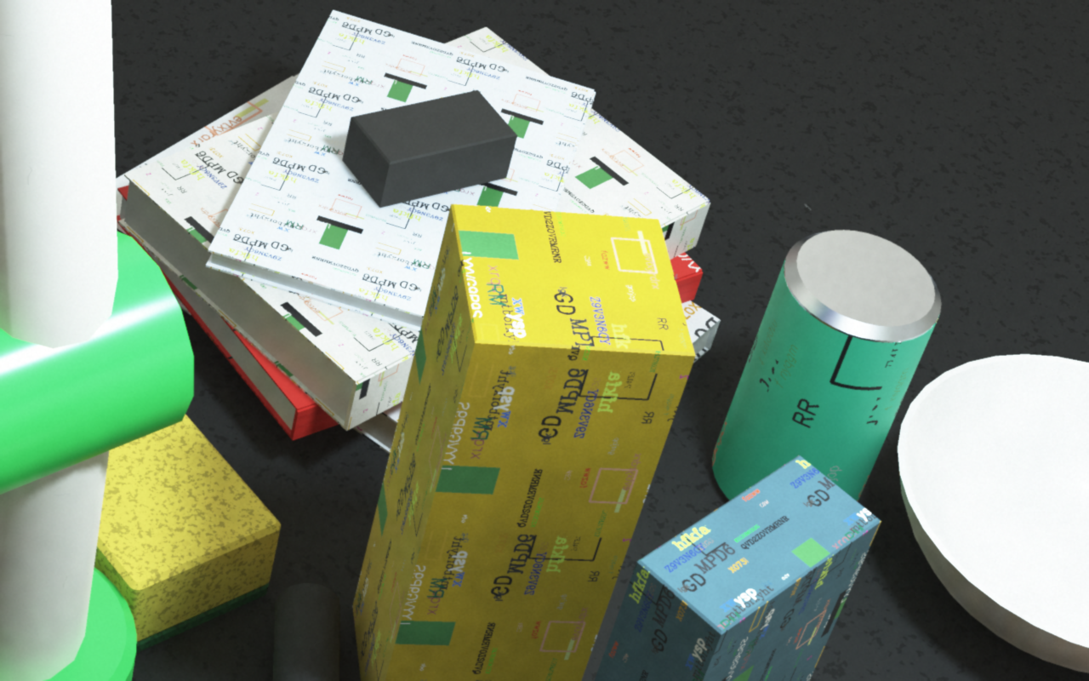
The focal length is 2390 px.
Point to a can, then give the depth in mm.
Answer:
(829, 362), 956 mm

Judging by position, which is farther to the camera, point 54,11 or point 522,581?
point 522,581

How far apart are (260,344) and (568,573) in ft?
0.68

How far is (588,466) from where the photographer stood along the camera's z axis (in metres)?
0.81

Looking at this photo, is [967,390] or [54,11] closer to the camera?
[54,11]

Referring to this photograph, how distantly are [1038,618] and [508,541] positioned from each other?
0.969ft

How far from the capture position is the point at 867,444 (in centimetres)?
99.2

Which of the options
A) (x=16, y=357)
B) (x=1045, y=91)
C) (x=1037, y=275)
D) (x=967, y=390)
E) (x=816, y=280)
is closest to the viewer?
(x=16, y=357)

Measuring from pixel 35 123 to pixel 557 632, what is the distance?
0.930 feet

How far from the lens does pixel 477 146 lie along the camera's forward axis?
3.340 ft

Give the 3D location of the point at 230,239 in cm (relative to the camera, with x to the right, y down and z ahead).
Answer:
(-12.8, -4.1, 97.6)

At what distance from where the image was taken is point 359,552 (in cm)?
96.5

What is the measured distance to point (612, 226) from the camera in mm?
814

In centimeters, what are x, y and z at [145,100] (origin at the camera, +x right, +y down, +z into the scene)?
(-19.2, -11.5, 114.7)

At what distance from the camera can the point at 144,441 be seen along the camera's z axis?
3.043 ft

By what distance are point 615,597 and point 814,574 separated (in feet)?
0.73

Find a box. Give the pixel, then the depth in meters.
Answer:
(521, 446), 0.793 meters

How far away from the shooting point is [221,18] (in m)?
1.21

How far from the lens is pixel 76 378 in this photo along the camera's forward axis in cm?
74.0
